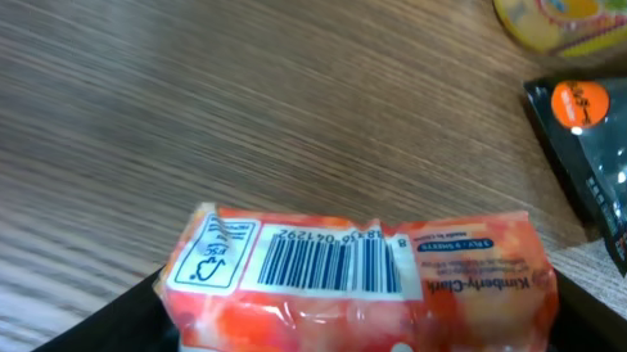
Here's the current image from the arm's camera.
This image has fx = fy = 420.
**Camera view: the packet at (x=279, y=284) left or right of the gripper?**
left

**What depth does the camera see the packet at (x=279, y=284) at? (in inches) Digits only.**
2.5

